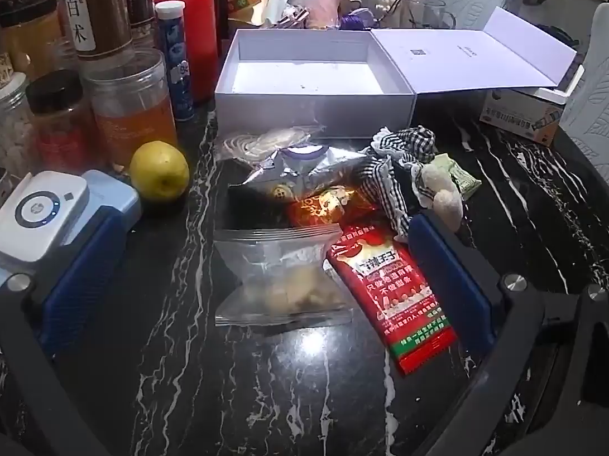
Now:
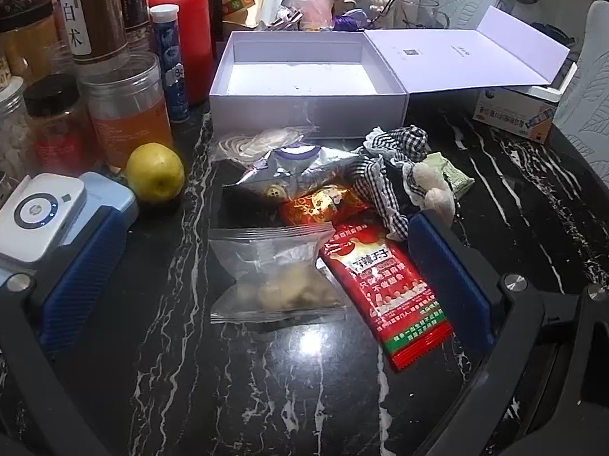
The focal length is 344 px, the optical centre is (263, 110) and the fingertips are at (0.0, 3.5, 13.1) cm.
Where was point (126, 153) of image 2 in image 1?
[130, 150]
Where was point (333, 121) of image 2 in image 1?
[340, 121]
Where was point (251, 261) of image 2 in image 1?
[257, 263]
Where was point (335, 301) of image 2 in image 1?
[342, 304]
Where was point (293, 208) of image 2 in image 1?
[300, 209]
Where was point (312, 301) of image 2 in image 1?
[319, 304]
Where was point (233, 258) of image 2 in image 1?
[239, 259]
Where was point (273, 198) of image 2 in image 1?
[280, 199]
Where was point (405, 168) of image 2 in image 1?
[414, 169]
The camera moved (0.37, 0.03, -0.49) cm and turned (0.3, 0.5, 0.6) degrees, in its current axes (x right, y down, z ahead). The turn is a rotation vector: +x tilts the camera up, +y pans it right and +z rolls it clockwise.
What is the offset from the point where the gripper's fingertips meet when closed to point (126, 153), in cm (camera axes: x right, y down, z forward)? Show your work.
Match in image 1: (130, 150)
Lens distortion: small
With the camera's turn undone = (130, 150) rotated by (-0.3, -0.5, -0.6) degrees = (127, 153)
Parallax in x = 127 − 126 = 1 px, too small to triangulate
Depth by eye ≈ 31.8 cm
Right of the camera ≈ -13.5 cm
Down from the camera ≈ 4.2 cm
Offset = (right, down, depth) − fingertips = (-13.5, 4.2, 31.8) − (0.0, 3.5, 13.1) = (-13.5, 0.7, 18.7) cm
Between the fingers? no
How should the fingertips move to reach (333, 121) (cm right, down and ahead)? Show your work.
Match in image 1: (340, 121)
Lens distortion: small
With the camera's turn undone = (340, 121) rotated by (-0.3, -0.5, -0.6) degrees = (337, 122)
Parallax in x = 337 − 333 = 4 px, too small to triangulate
Depth by eye ≈ 37.9 cm
Right of the camera = (x − centre x) × depth / focal length = (333 − 263) × 37.9 / 344 = 7.7 cm
Down from the camera = (y − centre y) × depth / focal length = (121 − 110) × 37.9 / 344 = 1.2 cm
Offset = (right, down, depth) − fingertips = (7.7, 1.2, 37.9) − (0.0, 3.5, 13.1) = (7.7, -2.3, 24.8) cm
Between the fingers? no
